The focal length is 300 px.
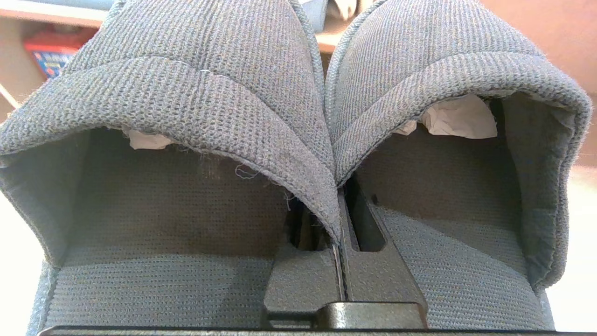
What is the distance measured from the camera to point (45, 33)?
74.5 centimetres

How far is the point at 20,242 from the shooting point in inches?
28.02

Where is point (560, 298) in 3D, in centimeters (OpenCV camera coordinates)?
(65.5, 32.7, 75.4)

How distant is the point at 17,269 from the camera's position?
68.2 cm

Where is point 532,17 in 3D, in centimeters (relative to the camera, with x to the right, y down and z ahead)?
(76.6, -50.1, 98.8)

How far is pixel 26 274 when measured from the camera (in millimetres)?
677

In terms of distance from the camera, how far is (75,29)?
0.758 meters

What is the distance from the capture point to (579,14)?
3.188 feet

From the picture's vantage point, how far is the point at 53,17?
1.788ft

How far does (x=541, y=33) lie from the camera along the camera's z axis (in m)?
1.028

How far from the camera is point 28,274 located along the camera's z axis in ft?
2.220
